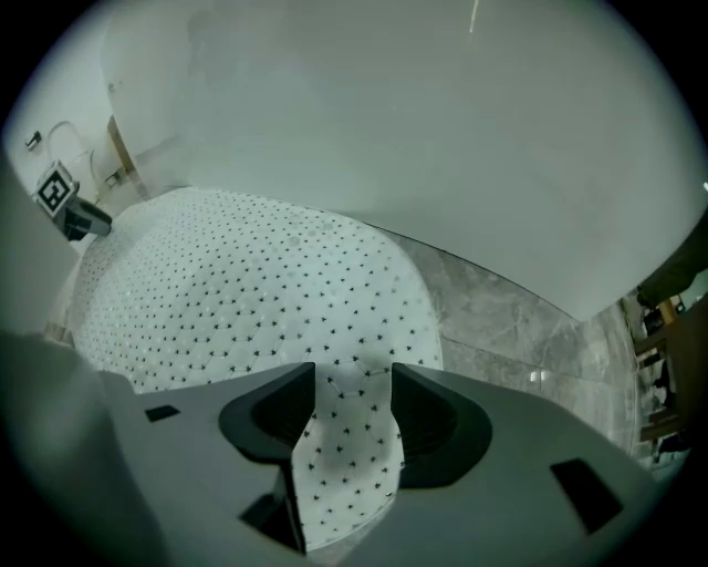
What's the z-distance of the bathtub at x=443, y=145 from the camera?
Maybe 13.6 centimetres.
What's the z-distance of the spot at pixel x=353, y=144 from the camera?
Maybe 15.7 centimetres.
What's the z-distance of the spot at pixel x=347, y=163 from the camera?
Maybe 17.3 centimetres.
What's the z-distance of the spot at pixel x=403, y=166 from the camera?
Maybe 16.2 centimetres.
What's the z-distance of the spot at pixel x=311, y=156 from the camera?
Maybe 17.5 centimetres.
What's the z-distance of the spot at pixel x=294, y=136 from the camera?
Maybe 16.1 centimetres.
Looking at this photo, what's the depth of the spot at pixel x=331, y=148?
Somewhere near 16.4 centimetres.
